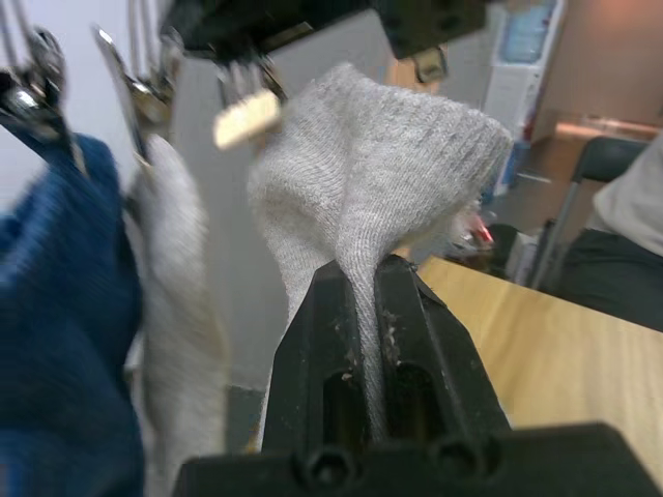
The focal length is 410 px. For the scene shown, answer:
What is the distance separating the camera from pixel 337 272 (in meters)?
0.09

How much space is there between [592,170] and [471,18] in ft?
3.57

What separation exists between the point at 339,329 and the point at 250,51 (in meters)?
0.10

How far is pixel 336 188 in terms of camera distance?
0.337 feet

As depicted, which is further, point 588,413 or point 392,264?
point 588,413

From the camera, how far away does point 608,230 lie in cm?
92.7

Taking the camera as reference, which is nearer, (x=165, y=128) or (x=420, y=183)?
(x=420, y=183)

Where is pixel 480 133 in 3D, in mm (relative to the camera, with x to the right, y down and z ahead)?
(32, -26, 91)

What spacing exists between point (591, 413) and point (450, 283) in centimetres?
18.9

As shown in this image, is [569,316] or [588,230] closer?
[569,316]

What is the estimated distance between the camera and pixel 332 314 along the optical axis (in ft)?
0.24

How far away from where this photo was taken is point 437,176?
9.0 cm

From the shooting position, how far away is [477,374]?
0.06 meters

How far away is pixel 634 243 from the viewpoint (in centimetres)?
88.6

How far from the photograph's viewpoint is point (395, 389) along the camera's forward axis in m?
0.07

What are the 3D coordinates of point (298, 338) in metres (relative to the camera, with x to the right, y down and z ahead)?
(-0.006, 0.015, 0.071)
